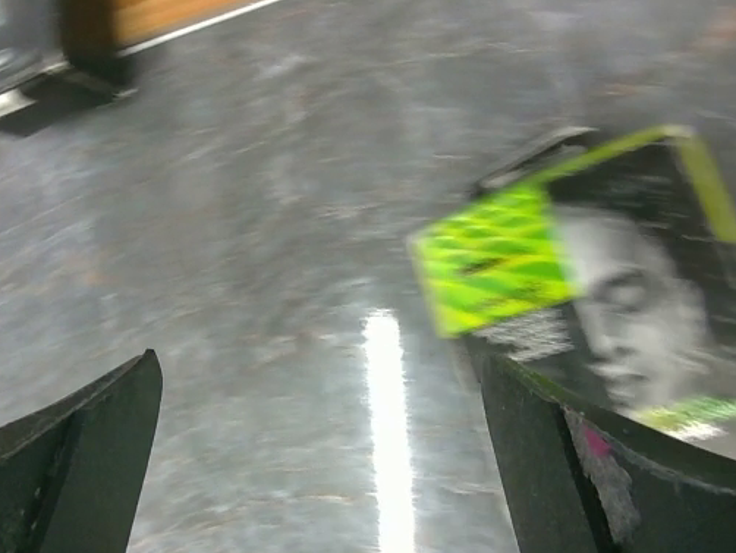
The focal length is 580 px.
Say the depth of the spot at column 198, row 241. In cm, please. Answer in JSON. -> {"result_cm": 33.3}
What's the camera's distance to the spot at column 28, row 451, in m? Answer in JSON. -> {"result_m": 0.083}
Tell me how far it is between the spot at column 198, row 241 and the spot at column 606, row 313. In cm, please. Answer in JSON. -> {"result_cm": 22.6}
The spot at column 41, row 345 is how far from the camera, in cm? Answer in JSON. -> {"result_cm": 38.1}
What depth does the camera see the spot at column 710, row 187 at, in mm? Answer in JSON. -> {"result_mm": 198}
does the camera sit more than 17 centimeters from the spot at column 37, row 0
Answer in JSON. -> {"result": true}
